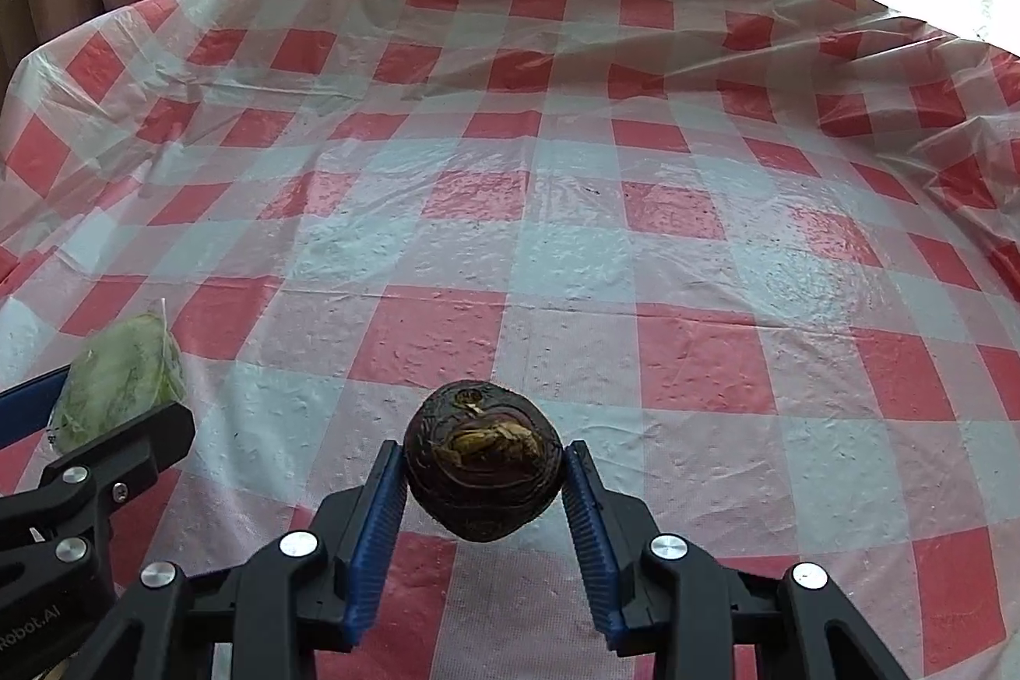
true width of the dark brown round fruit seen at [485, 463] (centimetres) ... 4
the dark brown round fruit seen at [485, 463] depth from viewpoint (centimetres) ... 11
